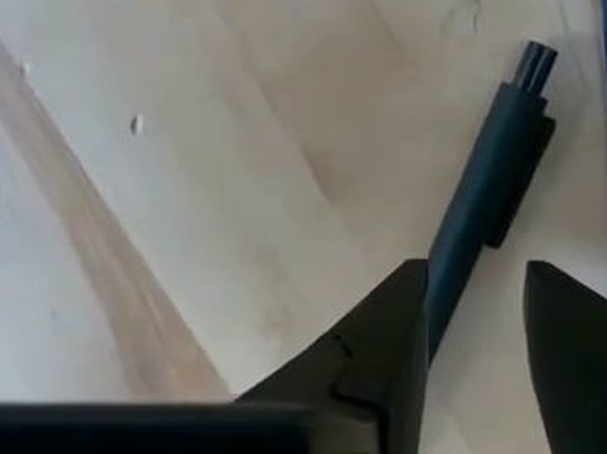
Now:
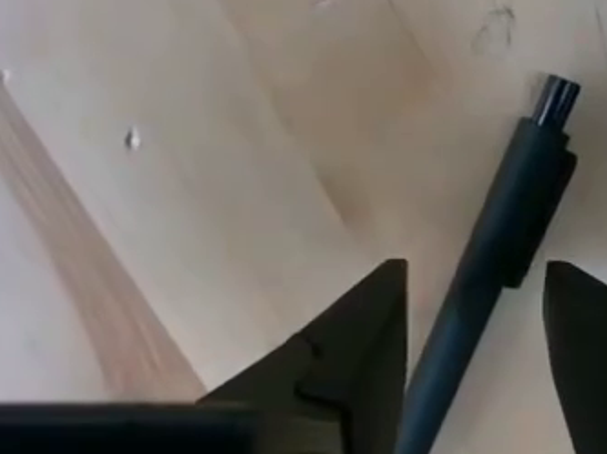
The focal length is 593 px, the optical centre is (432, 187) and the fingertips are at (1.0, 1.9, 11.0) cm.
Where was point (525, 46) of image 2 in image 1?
[491, 31]
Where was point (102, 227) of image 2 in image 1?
[113, 206]
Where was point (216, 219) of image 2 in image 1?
[213, 199]
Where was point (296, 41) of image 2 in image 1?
[280, 32]
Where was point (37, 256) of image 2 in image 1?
[56, 234]
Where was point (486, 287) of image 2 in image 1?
[468, 246]
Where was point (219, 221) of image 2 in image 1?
[216, 200]
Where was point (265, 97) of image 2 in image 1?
[254, 85]
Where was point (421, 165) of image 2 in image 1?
[400, 143]
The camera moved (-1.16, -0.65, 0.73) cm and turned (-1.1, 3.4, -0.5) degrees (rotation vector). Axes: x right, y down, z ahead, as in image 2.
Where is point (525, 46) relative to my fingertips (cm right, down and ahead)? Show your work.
In image 1: (491, 31)
Lens distortion: small
Without the rotation = (491, 31) rotated by (1.1, -3.4, 0.5) degrees = (457, 20)
Parallax in x = 457 - 525 = -68 px
Pixels from centre = 457 - 432 = 25 px
Depth = (focal length * move right - pixels from centre * move ahead) / parallax = (593 * (-1.16) - 25 * 0.73) / (-68) = (-687.88 - 18.25) / (-68) = -706.13 / (-68) = 10.4 cm
Right of the camera = (x - centre x) * depth / focal length = (525 - 432) * 10.4 / 593 = 1.6 cm
Down from the camera = (y - centre y) * depth / focal length = (46 - 187) * 10.4 / 593 = -2.5 cm
From the fingertips = (right, down, depth) - fingertips = (1.6, -2.5, 10.4) - (1.0, 1.9, 11.0) = (0.6, -4.4, -0.6) cm
Between the fingers? no
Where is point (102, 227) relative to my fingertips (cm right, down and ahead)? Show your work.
In image 1: (113, 206)
Lens distortion: small
Without the rotation = (113, 206) rotated by (1.1, -3.4, 0.5) degrees = (66, 192)
Parallax in x = 66 - 102 = -36 px
Pixels from centre = 66 - 432 = -366 px
Depth = (focal length * move right - pixels from centre * move ahead) / parallax = (593 * (-1.16) - (-366) * 0.73) / (-36) = (-687.88 - (-267.18)) / (-36) = -420.7 / (-36) = 11.7 cm
Right of the camera = (x - centre x) * depth / focal length = (102 - 432) * 11.7 / 593 = -6.5 cm
Down from the camera = (y - centre y) * depth / focal length = (227 - 187) * 11.7 / 593 = 0.8 cm
From the fingertips = (right, down, depth) - fingertips = (-6.5, 0.8, 11.7) - (1.0, 1.9, 11.0) = (-7.5, -1.1, 0.7) cm
Between the fingers? no
